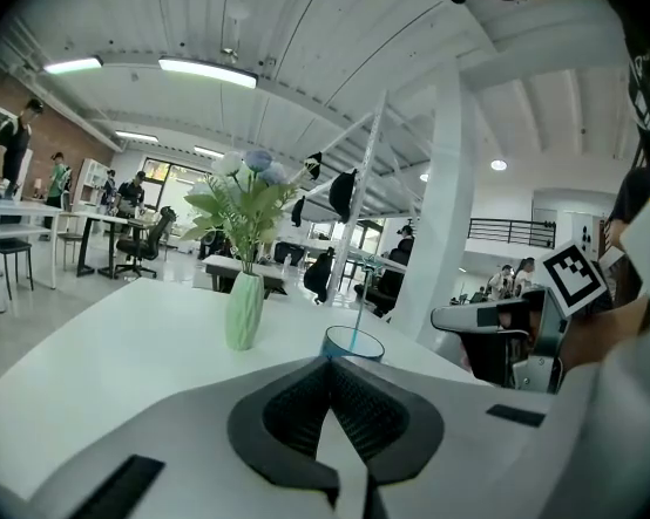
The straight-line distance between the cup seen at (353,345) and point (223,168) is 0.299 m.
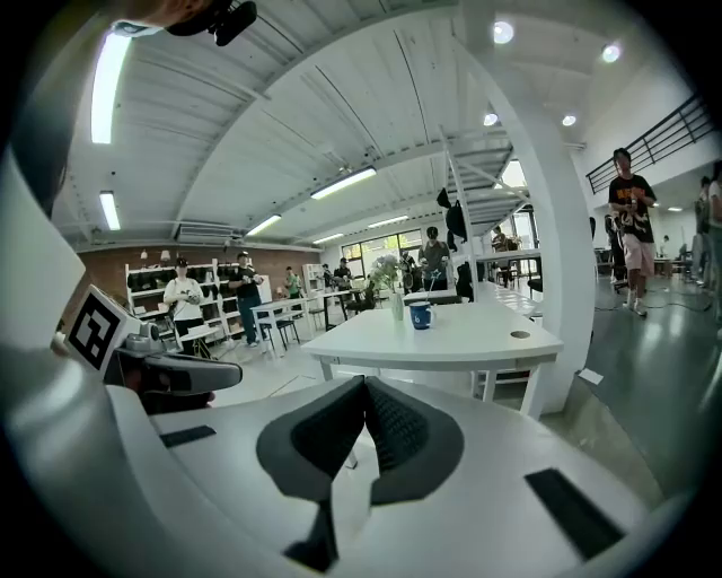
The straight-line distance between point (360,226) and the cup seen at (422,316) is 5.099 m.
